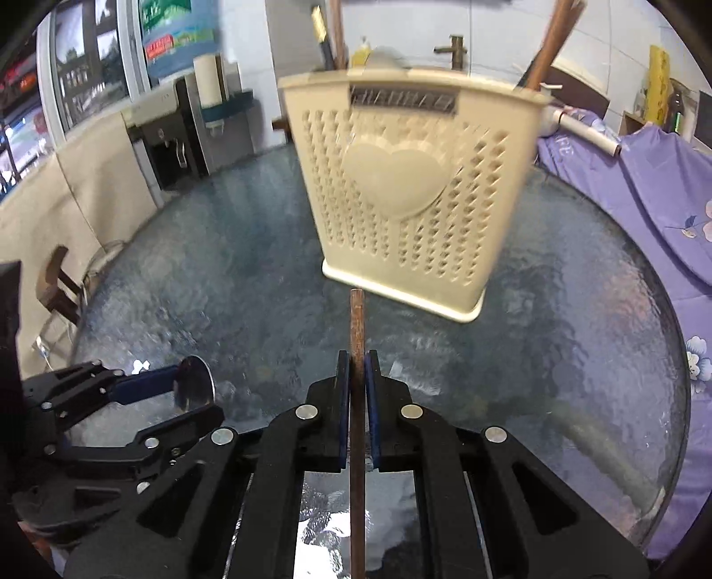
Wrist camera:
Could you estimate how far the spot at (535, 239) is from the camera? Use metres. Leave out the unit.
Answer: 0.252
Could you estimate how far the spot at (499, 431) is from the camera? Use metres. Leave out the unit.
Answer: 0.065
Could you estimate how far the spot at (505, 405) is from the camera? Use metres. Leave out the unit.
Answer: 0.145
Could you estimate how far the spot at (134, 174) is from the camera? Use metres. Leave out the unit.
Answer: 0.725
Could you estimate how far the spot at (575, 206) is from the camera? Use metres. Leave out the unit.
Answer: 0.304
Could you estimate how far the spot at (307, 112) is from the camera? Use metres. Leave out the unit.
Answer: 0.129
